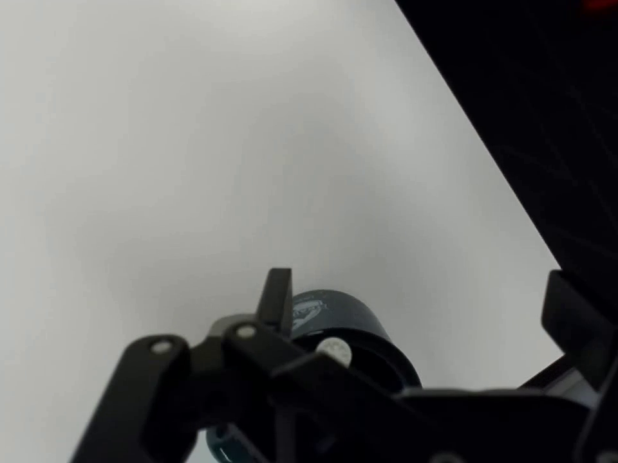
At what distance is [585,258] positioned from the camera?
128.4 cm

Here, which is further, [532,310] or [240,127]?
[532,310]

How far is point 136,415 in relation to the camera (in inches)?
3.48

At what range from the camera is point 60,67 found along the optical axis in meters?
0.301

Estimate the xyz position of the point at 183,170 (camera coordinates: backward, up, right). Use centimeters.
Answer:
(-31.7, 4.1, -8.3)

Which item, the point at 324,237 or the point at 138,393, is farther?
the point at 324,237

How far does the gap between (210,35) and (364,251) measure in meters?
0.177

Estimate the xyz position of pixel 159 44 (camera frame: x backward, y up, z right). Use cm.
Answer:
(-30.4, 11.9, -9.4)

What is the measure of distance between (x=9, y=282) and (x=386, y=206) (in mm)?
258

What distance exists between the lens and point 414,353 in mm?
352

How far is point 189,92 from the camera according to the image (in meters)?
0.310

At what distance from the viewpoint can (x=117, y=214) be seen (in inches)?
12.52

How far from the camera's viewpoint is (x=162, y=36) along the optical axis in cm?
30.3

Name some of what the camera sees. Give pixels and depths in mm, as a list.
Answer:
- cup (343, 311): 289 mm

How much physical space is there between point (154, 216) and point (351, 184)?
135 mm

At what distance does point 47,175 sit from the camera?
0.310 meters

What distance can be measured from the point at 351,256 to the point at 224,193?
99 mm

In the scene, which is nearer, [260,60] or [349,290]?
[260,60]
